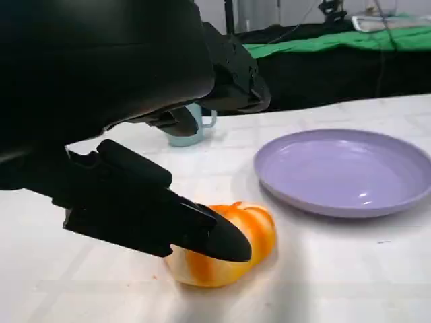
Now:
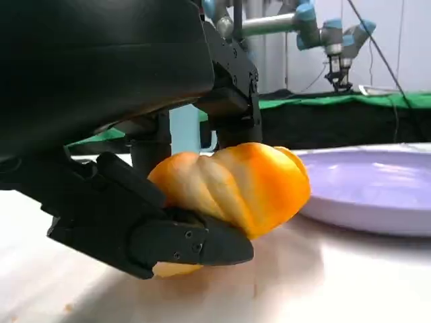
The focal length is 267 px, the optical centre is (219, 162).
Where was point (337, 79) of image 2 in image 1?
[330, 10]
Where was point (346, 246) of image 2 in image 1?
[304, 224]
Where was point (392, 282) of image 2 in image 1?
[323, 250]
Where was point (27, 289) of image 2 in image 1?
[122, 265]
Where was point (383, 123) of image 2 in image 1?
[369, 67]
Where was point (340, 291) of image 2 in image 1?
[294, 257]
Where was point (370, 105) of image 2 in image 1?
[358, 50]
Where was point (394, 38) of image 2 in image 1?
out of view
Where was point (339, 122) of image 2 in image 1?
[327, 68]
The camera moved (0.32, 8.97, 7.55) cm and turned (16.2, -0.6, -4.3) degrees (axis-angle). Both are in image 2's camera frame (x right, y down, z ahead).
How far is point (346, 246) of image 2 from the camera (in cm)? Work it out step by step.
Match in image 1: (304, 224)
Lens distortion: small
Corrected for the turn = (304, 224) rotated by (-16.2, 0.6, 4.3) degrees = (309, 320)
Shift in y = 320 - 246 = 74 px
Pixels from centre = 320 - 162 = 158 px
Depth = (focal length * move down - pixels from centre * move ahead) / shift = (267 * 8.97 - 158 * 7.55) / 74 = (2394.99 - 1192.9) / 74 = 1202.09 / 74 = 16.2 cm
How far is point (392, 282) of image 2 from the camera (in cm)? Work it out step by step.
Match in image 1: (323, 250)
Lens distortion: small
Corrected for the turn = (323, 250) rotated by (-16.2, 0.6, 4.3) degrees = (332, 355)
Shift in y = 355 - 282 = 73 px
Pixels from centre = 355 - 162 = 193 px
Depth = (focal length * move down - pixels from centre * move ahead) / shift = (267 * 8.97 - 193 * 7.55) / 73 = (2394.99 - 1457.15) / 73 = 937.84 / 73 = 12.8 cm
